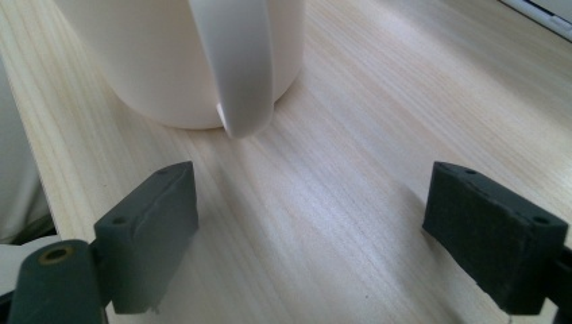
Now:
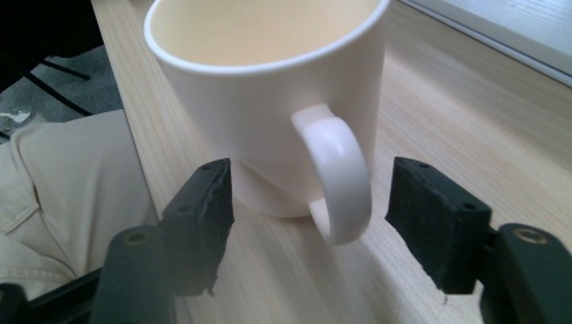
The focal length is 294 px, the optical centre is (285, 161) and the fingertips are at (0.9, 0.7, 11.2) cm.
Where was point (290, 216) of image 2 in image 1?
[199, 127]
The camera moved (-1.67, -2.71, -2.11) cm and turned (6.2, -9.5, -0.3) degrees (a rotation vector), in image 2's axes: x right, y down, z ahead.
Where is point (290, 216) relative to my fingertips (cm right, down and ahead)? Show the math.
Match in image 1: (199, 127)
Lens distortion: small
With the camera's turn undone = (199, 127) rotated by (-6.2, 9.5, 0.3) degrees = (250, 159)
Shift in y = 159 - 216 = -57 px
Pixels from centre = 159 - 161 = -2 px
Depth = (focal length · move down - pixels from centre · move ahead) / shift = (294 · (-2.71) - (-2) · (-2.11)) / (-57) = (-796.74 - 4.22) / (-57) = -800.96 / (-57) = 14.1 cm
Right of the camera = (x - centre x) · depth / focal length = (290 - 285) · 14.1 / 294 = 0.2 cm
Down from the camera = (y - centre y) · depth / focal length = (216 - 161) · 14.1 / 294 = 2.6 cm
Offset = (right, down, depth) - fingertips = (0.2, 2.6, 14.1) - (0.9, 0.7, 11.2) = (-0.7, 1.9, 2.9) cm
Between the fingers? no
